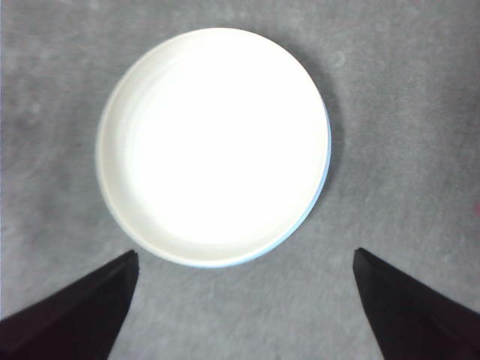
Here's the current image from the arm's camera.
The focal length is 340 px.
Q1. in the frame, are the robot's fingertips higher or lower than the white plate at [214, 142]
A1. lower

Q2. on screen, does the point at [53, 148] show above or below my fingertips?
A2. above

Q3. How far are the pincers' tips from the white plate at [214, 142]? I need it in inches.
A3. 8.2

